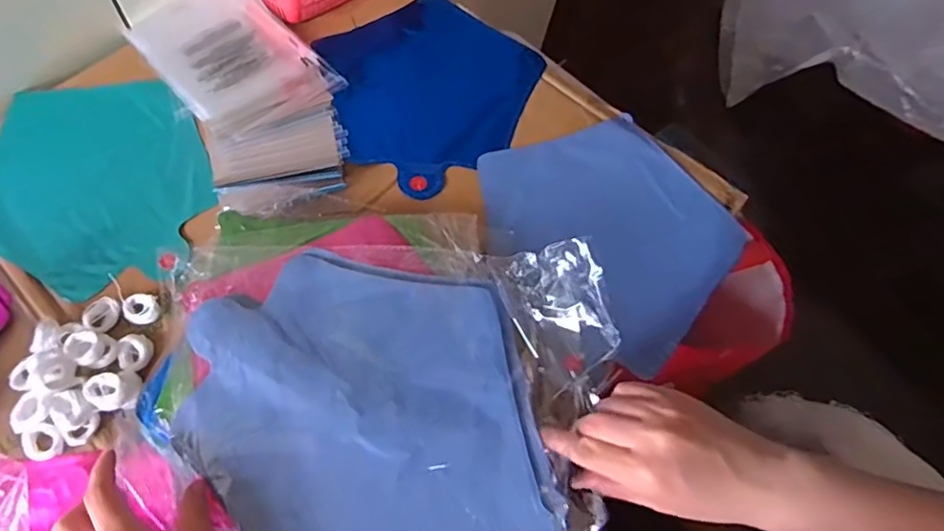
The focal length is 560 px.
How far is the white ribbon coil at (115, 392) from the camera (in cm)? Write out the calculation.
Edge pixels: (82, 388), (141, 388)
Actual size ≈ 4.4 cm
Size in pixels = 141 - 82 = 59 px
Depth = focal length × actual size / size in pixels = 560 × 4.4 / 59 = 41.8 cm
